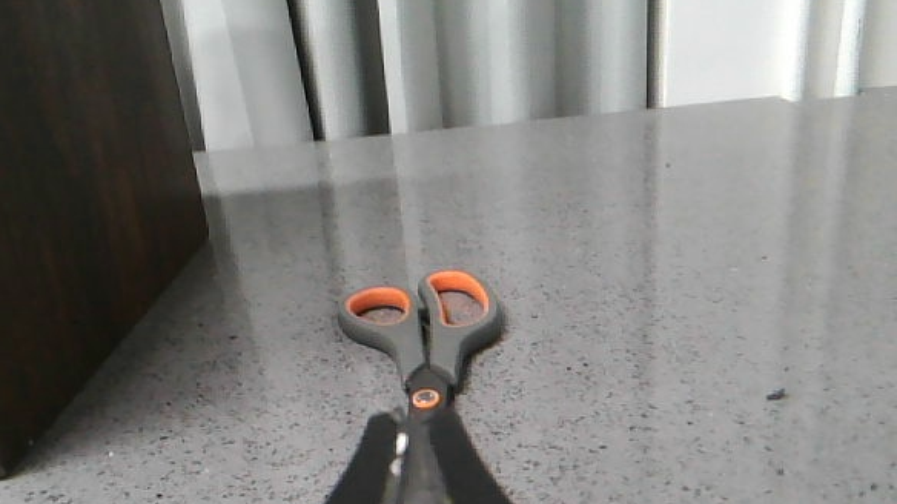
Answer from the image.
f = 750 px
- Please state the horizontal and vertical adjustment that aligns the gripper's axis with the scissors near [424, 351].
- right by 0.008m / down by 0.082m
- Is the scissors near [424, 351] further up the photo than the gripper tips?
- yes
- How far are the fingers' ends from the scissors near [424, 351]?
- ~0.212m
